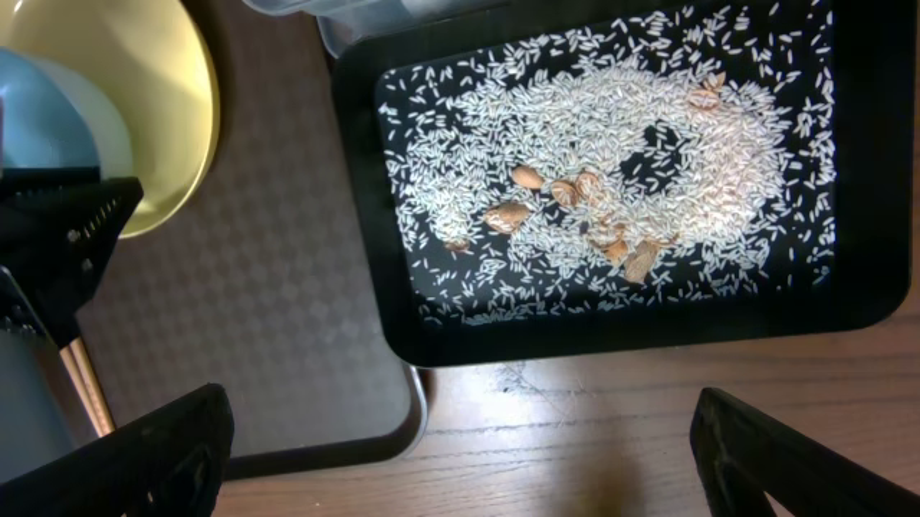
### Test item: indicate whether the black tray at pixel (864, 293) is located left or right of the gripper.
Right, I think.

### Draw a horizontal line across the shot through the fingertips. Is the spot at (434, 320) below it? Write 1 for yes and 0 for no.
0.

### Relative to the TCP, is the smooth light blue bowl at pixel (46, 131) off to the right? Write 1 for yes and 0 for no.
0

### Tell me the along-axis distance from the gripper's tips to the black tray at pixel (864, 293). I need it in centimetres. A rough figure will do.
15 centimetres or so.

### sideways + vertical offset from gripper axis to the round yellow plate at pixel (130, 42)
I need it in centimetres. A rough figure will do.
Move 21 centimetres to the left and 7 centimetres up.

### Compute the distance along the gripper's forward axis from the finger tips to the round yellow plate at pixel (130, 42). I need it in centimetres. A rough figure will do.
Approximately 26 centimetres.

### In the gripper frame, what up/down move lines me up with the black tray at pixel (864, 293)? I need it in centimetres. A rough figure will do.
For the arm to point straight at the black tray at pixel (864, 293), its up/down shift in the gripper frame is 5 centimetres down.

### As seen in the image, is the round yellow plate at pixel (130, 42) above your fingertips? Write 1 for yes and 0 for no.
1.

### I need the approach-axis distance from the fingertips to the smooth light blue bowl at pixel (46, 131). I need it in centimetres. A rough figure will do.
Roughly 22 centimetres ahead of the tips.

